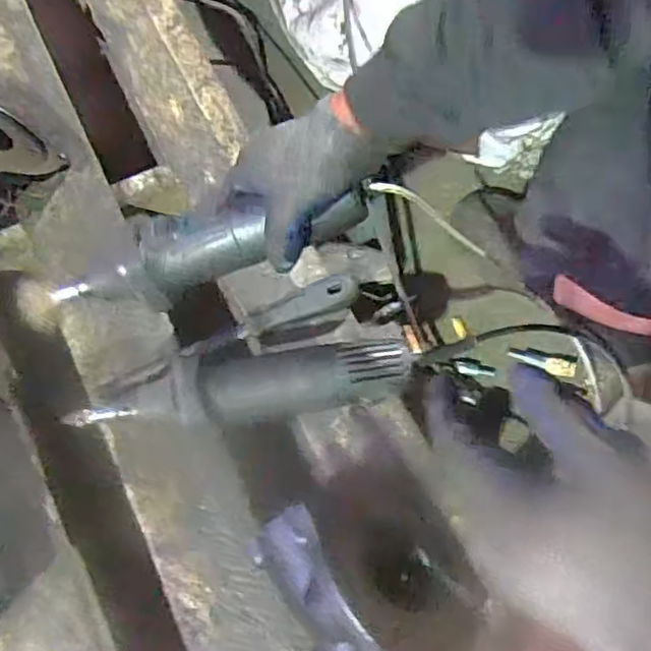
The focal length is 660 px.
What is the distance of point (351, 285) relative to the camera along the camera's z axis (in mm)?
614

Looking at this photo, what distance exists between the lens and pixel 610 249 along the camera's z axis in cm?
60.0

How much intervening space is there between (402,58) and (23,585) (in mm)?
491

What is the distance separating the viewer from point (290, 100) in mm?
860

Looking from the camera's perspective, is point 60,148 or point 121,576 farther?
point 121,576

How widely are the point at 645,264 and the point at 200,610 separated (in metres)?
0.486

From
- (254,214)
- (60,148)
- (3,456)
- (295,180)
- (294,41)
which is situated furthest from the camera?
(294,41)

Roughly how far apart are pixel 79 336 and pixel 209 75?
323 mm

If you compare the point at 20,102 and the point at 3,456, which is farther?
the point at 20,102

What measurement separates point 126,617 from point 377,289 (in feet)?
1.765

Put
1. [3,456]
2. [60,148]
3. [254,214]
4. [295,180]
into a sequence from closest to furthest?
1. [295,180]
2. [254,214]
3. [3,456]
4. [60,148]

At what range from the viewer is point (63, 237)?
2.114 feet

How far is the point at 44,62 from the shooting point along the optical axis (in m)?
0.721

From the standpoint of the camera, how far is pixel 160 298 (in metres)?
0.535

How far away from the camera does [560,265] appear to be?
2.083 feet

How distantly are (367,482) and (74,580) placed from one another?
25.8 cm

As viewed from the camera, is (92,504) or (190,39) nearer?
(190,39)

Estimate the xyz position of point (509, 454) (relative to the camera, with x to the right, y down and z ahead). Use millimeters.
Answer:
(81, 57, 293)

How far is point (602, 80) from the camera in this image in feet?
1.249

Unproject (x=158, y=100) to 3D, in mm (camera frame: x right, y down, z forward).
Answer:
(-179, -242, 709)

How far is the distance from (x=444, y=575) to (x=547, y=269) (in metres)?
0.310

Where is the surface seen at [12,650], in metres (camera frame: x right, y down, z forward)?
(-0.249, 0.258, 0.526)

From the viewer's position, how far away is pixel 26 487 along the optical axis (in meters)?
0.568
